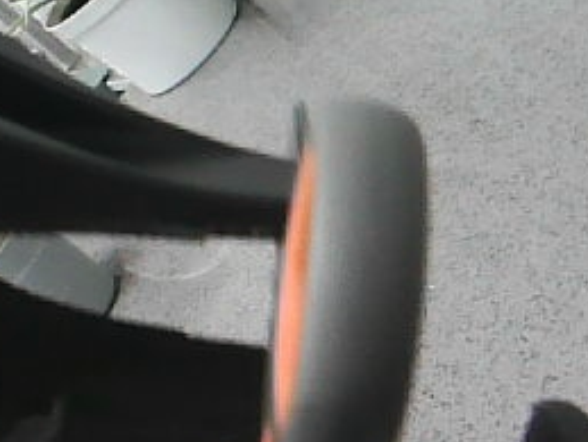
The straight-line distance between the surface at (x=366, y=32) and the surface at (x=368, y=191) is 82.1 cm.
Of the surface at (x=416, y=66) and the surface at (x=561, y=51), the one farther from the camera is the surface at (x=416, y=66).
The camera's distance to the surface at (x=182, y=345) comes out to 20.1 cm.
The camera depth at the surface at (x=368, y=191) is 10.9 cm.
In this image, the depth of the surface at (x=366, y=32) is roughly 91.4 cm.
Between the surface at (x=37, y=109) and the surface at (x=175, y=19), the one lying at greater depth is the surface at (x=175, y=19).
